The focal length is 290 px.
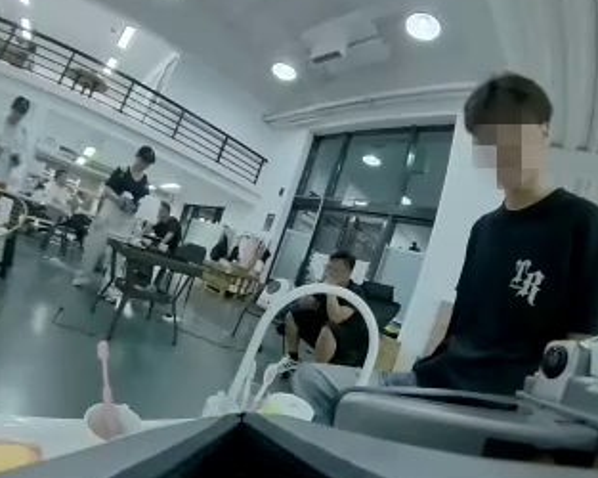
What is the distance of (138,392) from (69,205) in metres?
3.619

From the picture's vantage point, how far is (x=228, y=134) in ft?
21.617

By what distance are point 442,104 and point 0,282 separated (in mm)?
6662

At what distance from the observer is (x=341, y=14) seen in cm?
470.2

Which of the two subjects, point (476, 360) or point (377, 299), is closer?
point (476, 360)

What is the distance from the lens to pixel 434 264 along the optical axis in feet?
13.887

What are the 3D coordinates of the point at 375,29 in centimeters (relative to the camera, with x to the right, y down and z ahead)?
(145.5, -365.8, 464.6)

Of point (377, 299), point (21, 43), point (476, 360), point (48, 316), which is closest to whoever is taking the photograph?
point (476, 360)

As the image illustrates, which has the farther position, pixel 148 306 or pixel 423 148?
pixel 423 148

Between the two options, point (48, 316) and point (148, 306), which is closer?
point (48, 316)

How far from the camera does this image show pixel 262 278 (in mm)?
6195

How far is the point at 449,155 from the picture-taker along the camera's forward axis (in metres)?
4.688

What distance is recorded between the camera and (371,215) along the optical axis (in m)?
5.678

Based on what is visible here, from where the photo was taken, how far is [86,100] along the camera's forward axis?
4.198m

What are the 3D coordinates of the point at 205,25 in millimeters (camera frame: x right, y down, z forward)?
(-1734, -4534, 5210)

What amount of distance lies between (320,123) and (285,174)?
1.413 metres

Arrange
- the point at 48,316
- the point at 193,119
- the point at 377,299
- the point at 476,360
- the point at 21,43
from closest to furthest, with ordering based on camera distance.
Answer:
the point at 476,360, the point at 48,316, the point at 377,299, the point at 21,43, the point at 193,119

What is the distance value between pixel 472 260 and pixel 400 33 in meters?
5.491

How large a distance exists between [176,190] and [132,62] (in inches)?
121.53

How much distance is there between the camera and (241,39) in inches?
217.22

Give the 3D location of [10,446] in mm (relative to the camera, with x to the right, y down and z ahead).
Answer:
(-341, 251, 186)

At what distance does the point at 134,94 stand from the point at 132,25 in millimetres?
1442

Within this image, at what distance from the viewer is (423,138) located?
5552 mm
